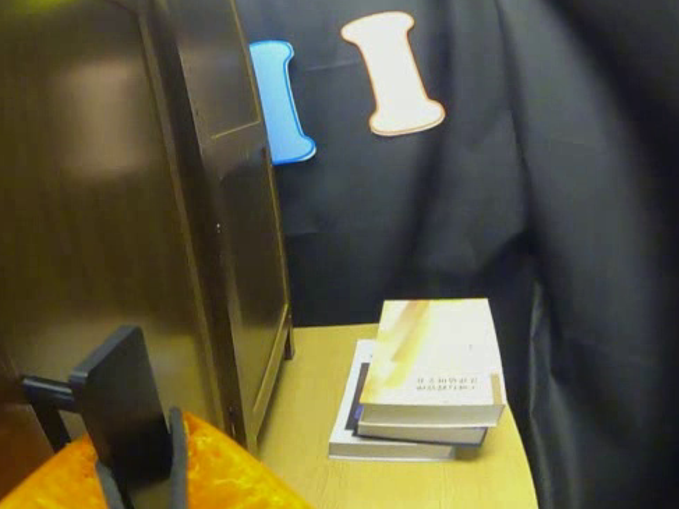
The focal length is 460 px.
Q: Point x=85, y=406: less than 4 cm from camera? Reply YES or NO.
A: NO
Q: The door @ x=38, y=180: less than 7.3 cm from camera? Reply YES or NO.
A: NO
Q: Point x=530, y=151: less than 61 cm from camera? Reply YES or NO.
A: NO
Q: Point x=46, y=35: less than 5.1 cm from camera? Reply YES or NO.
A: NO
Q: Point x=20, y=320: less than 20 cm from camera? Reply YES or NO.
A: YES
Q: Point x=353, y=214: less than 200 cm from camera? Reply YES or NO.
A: YES
